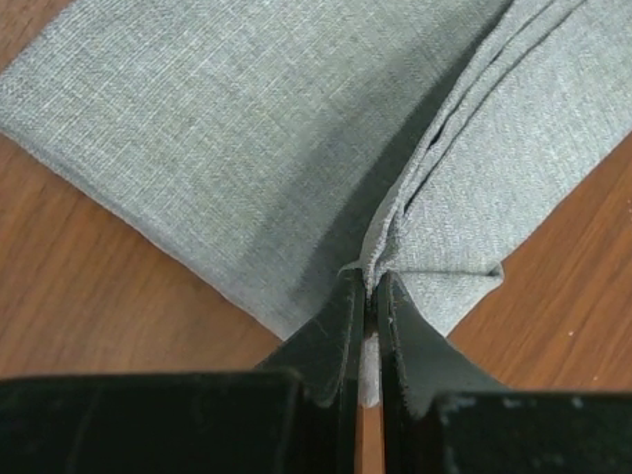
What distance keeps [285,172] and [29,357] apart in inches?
4.02

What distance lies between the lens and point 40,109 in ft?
0.517

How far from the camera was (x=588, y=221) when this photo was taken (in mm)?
245

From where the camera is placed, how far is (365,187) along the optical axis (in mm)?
198

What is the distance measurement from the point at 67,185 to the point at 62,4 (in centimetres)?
5.3

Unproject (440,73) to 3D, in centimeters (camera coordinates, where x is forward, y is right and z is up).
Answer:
(19.6, 4.6, 6.0)

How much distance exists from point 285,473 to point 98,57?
15.1 cm

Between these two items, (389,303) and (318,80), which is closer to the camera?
(389,303)

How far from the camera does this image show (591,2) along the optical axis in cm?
19.1

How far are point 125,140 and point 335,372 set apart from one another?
11.6 centimetres

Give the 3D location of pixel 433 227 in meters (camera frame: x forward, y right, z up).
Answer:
(0.185, 0.041, 0.003)

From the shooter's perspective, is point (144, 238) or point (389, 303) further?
point (144, 238)

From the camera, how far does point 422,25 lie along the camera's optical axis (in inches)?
7.43

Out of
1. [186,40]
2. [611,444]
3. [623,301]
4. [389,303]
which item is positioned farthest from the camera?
[623,301]

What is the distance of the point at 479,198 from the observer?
192 millimetres

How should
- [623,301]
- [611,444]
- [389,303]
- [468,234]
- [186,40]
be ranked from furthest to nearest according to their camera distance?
[623,301]
[468,234]
[186,40]
[389,303]
[611,444]

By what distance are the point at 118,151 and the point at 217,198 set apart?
0.033m

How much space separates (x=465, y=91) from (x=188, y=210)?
103mm

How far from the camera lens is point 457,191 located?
0.187m

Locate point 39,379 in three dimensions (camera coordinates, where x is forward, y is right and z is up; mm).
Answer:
(37, -18, -9)

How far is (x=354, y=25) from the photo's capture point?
0.181 m

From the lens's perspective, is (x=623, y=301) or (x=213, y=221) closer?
(x=213, y=221)

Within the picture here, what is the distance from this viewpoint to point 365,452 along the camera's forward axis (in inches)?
4.09
